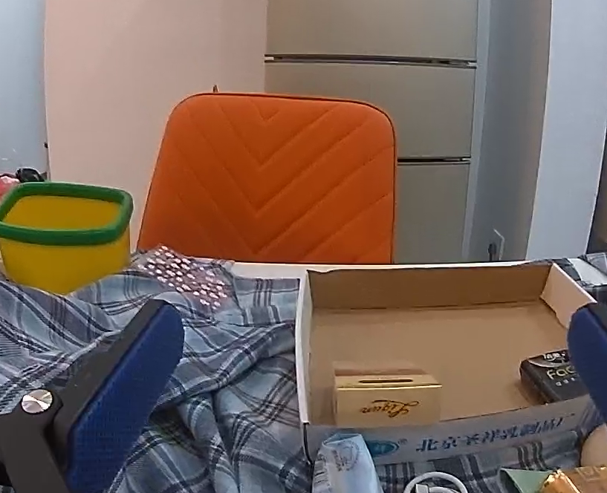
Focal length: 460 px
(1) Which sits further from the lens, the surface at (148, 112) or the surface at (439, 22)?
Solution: The surface at (148, 112) is further.
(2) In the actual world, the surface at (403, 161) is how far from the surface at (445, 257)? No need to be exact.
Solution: It comes to 29 centimetres.
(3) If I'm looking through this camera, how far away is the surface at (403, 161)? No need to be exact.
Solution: It's about 109 centimetres away.
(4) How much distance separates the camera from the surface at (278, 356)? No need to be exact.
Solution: 35 centimetres, roughly.
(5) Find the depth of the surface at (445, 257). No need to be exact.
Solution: Somewhere near 119 centimetres.
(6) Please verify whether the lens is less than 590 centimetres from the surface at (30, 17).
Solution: Yes
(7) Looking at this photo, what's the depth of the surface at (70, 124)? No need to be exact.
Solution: Its depth is about 153 centimetres.
